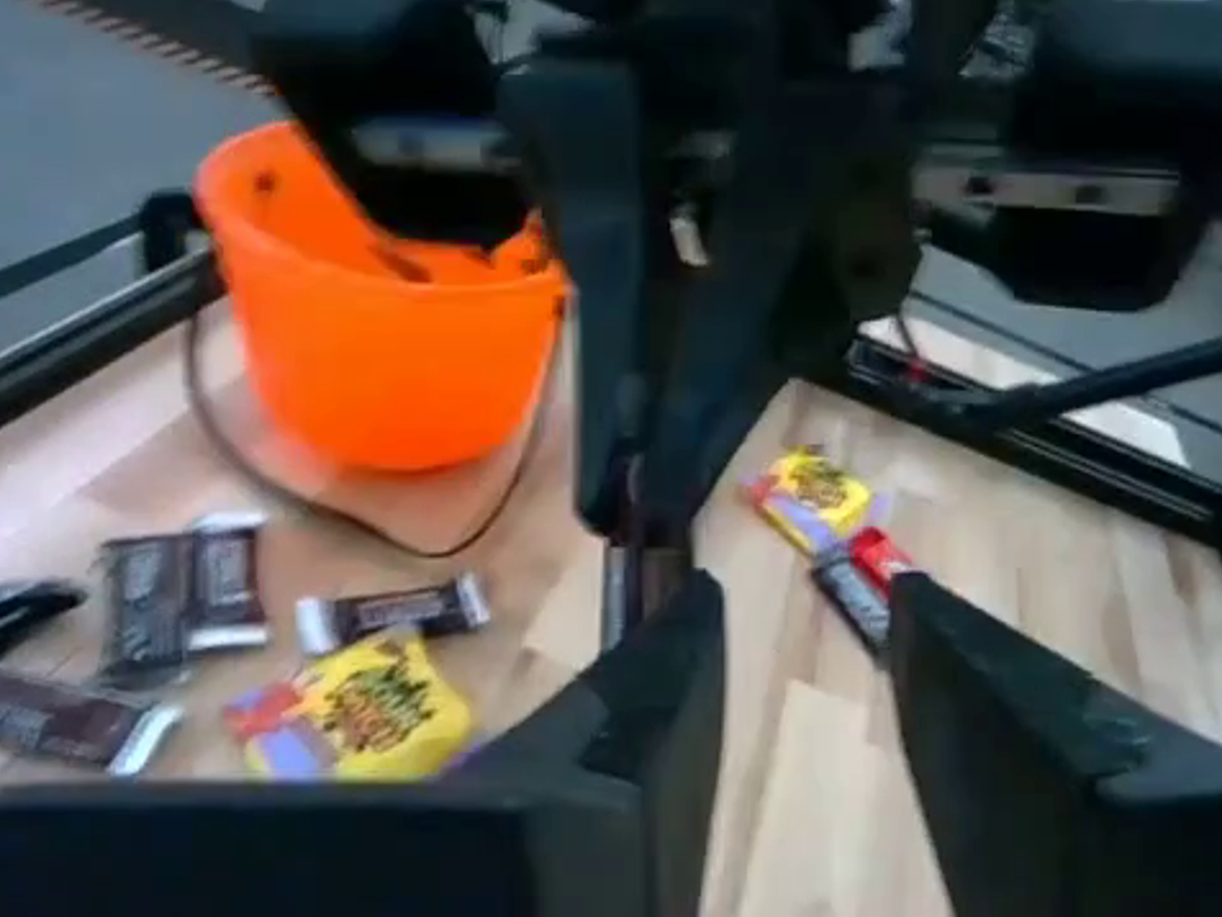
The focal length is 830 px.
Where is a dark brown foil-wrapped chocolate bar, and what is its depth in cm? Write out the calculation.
Pixel: (68, 723)
Endpoints: (38, 754), (53, 681)
Size in pixels = √((53 - 38)² + (754 - 681)²) = 75 px
Actual size ≈ 2.7 cm
Depth = focal length · actual size / size in pixels = 830 · 2.7 / 75 = 29.9 cm
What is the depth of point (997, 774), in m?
0.071
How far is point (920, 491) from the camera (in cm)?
59.6
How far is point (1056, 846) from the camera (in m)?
0.062
